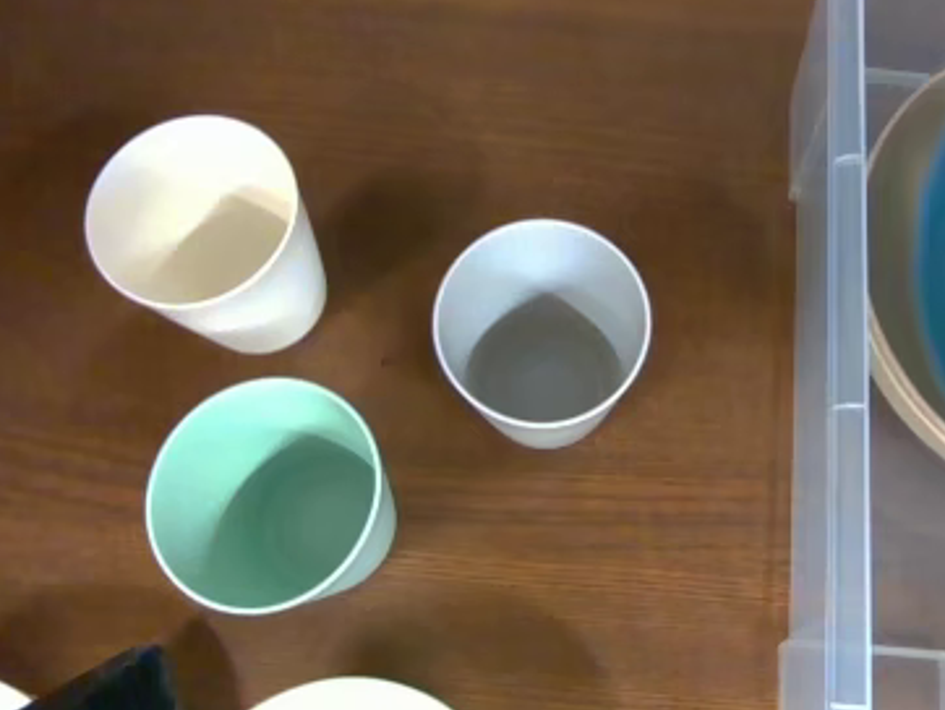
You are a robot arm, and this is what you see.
Considering only the image's vertical axis, to reach the white cup at (x=539, y=309), which way does the mint green plastic cup at (x=272, y=512) need to move? Answer in JSON.
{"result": "up"}

Which side of the image would the container at (x=941, y=570) move toward on its way to the mint green plastic cup at (x=272, y=512), the left or the right? Answer in JSON.
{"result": "left"}

Which way, left or right, should the mint green plastic cup at (x=272, y=512) be dragged across the image to reach the white cup at (x=539, y=309)? Answer in JSON.
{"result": "right"}

Determine whether a 18 inches forward translation of the gripper leaves the fingertips short of the point level with the mint green plastic cup at (x=272, y=512). Answer in JSON.
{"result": false}

